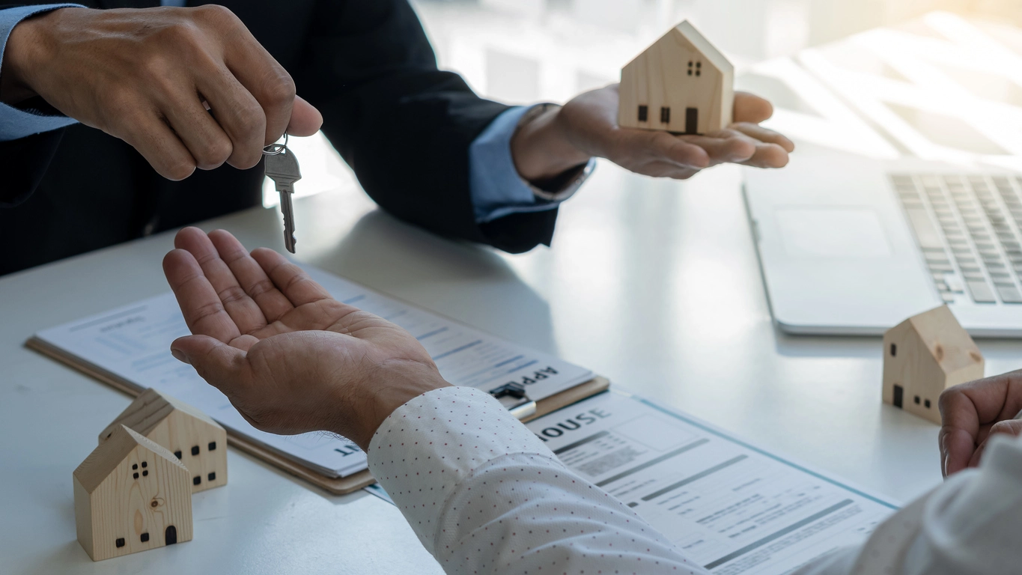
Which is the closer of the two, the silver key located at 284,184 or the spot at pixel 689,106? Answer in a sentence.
The silver key located at 284,184 sits closer.

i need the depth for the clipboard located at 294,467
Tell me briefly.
833 mm.

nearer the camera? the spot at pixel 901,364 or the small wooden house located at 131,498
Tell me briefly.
Closer: the small wooden house located at 131,498

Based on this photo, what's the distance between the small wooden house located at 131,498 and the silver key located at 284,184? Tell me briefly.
About 189 mm, straight-line.

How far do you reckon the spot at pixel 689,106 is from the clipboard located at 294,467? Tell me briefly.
Just about 377 mm.

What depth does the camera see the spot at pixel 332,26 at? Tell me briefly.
Somewhere near 1247 mm.

